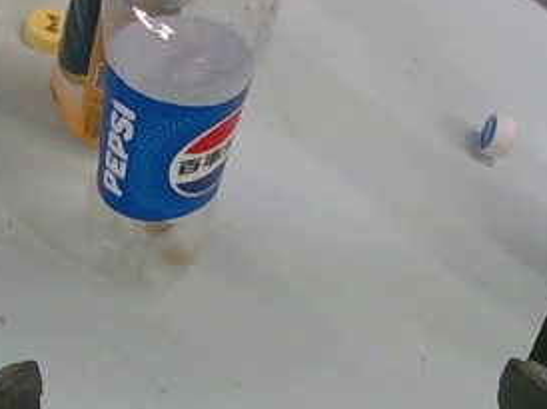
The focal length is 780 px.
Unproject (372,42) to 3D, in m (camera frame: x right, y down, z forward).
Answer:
(0.074, -0.119, 0.597)

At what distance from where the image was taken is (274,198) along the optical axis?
485mm

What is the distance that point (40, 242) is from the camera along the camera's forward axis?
418 millimetres

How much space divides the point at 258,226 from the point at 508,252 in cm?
17.5

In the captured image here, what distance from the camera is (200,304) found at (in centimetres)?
42.6

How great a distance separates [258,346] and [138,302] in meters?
0.069

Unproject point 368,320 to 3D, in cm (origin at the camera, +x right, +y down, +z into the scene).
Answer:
(5.6, 6.8, 45.4)

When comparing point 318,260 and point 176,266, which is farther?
point 318,260

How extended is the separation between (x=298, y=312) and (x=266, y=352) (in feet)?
0.110

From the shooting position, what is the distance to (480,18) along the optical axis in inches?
25.85

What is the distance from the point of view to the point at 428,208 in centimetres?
51.9

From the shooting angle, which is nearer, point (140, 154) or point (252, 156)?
point (140, 154)

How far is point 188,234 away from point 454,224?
0.183 m

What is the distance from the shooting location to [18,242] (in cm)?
41.5

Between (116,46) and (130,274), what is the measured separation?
0.159 metres

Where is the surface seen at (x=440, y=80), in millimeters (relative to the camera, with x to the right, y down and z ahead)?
(125, -91, 596)

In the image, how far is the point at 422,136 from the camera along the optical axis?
556 millimetres

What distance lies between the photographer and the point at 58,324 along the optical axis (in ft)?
1.296

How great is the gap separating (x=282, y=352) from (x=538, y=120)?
1.005 feet

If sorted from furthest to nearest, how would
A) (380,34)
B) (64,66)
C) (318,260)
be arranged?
(380,34)
(318,260)
(64,66)

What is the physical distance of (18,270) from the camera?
1.330ft

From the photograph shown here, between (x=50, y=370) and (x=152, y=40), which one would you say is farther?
(x=50, y=370)

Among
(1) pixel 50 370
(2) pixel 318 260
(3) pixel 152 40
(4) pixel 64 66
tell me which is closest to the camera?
(3) pixel 152 40
